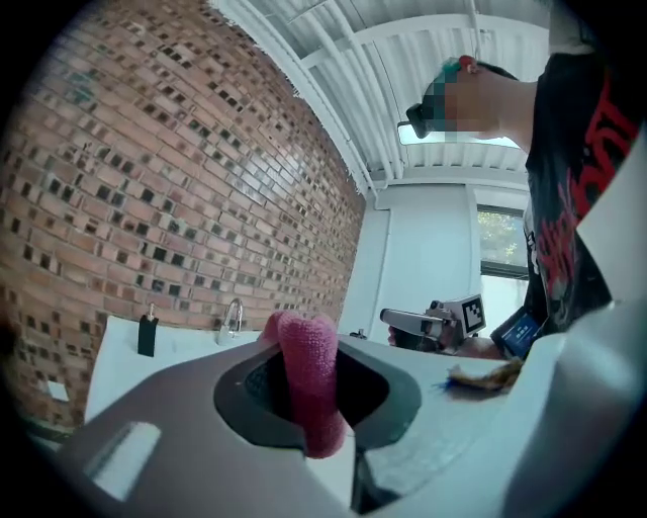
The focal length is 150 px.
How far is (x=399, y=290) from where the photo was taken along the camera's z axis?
57.92 inches

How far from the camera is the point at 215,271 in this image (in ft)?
2.069

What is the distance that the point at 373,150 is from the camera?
5.126 ft

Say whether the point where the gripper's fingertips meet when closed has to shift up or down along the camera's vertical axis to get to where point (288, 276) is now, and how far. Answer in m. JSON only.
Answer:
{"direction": "down", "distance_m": 0.076}

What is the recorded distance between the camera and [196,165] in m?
0.479

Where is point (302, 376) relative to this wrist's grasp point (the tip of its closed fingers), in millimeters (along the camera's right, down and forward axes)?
(-20, 11, -40)

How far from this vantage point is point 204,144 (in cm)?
47.6

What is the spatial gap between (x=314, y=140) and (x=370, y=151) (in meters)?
0.931

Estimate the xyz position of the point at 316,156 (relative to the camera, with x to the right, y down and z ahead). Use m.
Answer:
(-0.059, -0.795, 1.067)

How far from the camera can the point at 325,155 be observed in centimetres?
114.2

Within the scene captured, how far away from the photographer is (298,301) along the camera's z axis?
1.131m

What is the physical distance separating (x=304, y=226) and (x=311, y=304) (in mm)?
653

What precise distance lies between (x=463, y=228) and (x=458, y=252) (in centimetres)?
27.3

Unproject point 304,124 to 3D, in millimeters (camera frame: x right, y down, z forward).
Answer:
(-144, -973, 906)

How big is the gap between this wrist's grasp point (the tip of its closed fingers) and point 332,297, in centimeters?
145.9

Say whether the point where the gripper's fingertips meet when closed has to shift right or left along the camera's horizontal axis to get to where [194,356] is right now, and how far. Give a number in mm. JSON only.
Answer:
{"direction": "left", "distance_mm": 503}

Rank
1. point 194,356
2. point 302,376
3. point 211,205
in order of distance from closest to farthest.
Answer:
point 302,376 < point 194,356 < point 211,205

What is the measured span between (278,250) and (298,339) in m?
0.897

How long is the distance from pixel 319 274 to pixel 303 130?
1.148 metres

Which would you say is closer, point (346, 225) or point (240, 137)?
point (240, 137)

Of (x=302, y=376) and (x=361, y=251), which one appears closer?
(x=302, y=376)

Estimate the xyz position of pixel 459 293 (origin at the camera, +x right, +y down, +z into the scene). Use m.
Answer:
(1.267, 0.341, 1.140)

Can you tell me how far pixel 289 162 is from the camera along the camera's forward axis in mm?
878

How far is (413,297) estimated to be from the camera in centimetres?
137.9

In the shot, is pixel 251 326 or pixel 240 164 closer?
pixel 240 164

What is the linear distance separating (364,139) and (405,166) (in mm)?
627

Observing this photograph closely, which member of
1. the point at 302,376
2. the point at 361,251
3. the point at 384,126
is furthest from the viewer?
the point at 361,251
